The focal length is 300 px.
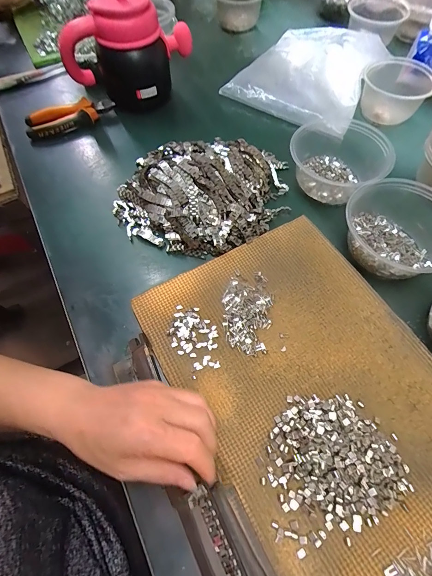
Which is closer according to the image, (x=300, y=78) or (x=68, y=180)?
(x=68, y=180)

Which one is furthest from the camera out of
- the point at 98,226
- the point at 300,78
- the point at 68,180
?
the point at 300,78

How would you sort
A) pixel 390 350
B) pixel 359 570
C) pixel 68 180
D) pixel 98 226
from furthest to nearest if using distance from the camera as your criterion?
pixel 68 180 > pixel 98 226 > pixel 390 350 > pixel 359 570

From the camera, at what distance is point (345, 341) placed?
34.4cm

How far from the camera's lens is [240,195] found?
0.398m

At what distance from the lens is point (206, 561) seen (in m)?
0.247

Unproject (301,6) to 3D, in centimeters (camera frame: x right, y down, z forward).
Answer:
(20.3, -66.9, 72.3)

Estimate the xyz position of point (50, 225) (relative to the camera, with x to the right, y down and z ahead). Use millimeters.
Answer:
(-237, -90, 435)

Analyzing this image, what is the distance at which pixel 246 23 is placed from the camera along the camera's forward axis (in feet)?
2.177

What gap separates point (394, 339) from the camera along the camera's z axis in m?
0.343

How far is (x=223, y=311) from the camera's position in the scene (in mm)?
356

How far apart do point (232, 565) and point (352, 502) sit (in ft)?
0.375

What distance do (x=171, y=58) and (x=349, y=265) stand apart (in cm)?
45.1

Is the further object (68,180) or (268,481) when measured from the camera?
(68,180)

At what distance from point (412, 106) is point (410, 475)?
53.6 centimetres

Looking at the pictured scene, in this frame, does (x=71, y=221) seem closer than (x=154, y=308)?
No

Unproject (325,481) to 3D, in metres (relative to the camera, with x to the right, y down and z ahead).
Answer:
(0.098, 0.174, 0.273)

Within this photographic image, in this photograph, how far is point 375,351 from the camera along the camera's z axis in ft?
1.110

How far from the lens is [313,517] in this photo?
0.872 feet

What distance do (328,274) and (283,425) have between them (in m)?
0.190

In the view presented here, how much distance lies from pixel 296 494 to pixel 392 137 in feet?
2.026

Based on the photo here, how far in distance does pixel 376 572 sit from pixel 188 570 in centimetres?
15.5

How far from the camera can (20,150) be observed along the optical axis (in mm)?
533
